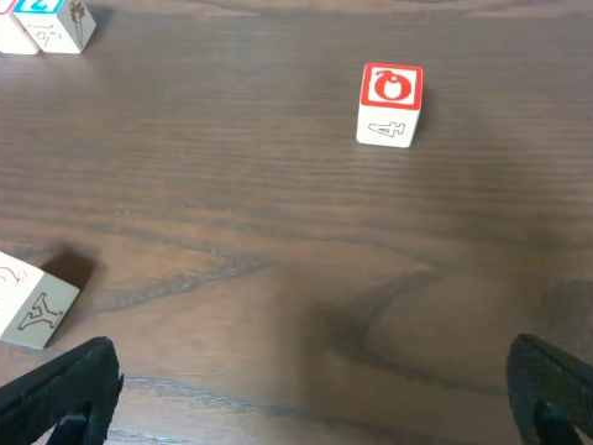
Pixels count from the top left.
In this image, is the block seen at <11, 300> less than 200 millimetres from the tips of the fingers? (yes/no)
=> yes
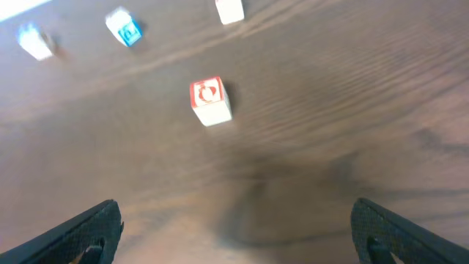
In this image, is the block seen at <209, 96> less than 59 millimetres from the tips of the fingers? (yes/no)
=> no
